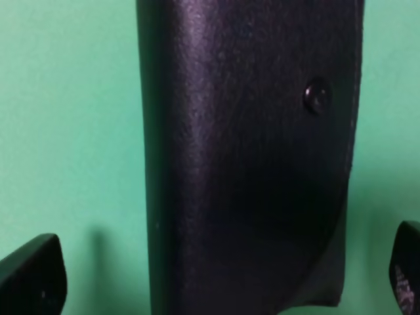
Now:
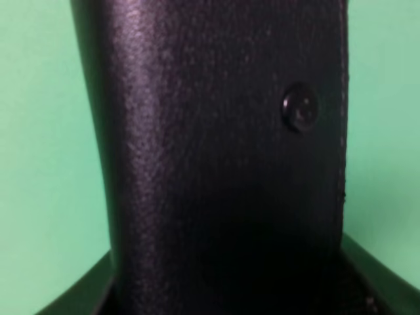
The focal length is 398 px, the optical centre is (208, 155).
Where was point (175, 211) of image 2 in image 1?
moved
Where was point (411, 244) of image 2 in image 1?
out of view
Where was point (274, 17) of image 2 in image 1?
moved
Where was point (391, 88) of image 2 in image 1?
out of view
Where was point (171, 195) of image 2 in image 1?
moved
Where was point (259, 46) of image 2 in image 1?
moved
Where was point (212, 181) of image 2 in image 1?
moved
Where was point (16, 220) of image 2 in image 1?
out of view
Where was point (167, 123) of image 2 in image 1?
moved
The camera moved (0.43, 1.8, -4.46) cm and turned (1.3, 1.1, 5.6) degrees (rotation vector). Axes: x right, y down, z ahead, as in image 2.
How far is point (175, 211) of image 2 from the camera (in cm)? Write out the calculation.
Match in image 1: it moved, so can't triangulate
Depth ≈ 6.6 cm
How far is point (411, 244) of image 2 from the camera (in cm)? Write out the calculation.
Match in image 1: out of view, so can't triangulate
Depth ≈ 21.6 cm
